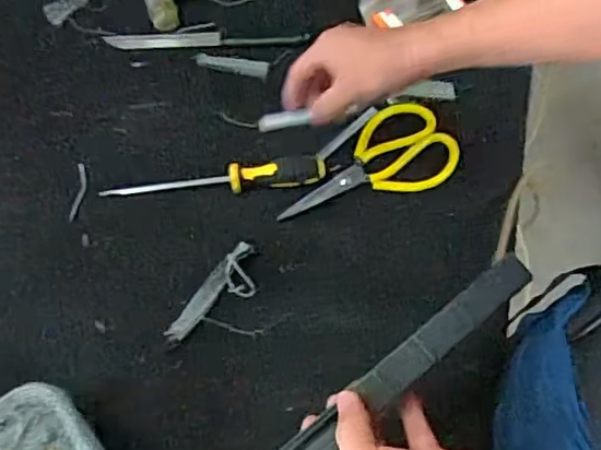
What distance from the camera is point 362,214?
71.1cm

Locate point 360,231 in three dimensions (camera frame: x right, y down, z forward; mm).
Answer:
(66, 7, 705)

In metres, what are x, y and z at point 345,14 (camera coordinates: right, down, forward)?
(0.059, -0.268, 0.834)

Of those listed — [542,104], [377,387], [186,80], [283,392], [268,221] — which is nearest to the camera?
[377,387]

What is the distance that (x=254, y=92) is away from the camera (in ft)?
2.583

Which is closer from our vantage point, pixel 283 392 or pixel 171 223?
pixel 283 392

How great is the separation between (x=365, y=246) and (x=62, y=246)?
0.334m

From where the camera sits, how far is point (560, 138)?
113.0 centimetres

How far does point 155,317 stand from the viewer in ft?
2.207

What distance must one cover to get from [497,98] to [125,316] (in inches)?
19.30

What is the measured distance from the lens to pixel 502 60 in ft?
1.801

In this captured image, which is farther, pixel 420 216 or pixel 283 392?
pixel 420 216

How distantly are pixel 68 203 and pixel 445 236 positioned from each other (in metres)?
0.425

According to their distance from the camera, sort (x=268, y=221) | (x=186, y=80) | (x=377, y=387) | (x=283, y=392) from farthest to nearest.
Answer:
1. (x=186, y=80)
2. (x=268, y=221)
3. (x=283, y=392)
4. (x=377, y=387)

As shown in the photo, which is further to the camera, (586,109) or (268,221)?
(586,109)

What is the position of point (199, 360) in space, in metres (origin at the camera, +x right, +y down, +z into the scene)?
(-0.103, 0.140, 0.655)

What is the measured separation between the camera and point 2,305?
26.82 inches

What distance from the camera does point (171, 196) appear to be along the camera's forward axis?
72.7 cm

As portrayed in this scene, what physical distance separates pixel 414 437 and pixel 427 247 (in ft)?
0.933

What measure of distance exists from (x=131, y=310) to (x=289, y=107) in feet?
0.877

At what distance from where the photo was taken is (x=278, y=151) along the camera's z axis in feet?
2.538

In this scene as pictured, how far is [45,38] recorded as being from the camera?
0.815 meters

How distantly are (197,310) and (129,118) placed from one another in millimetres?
262
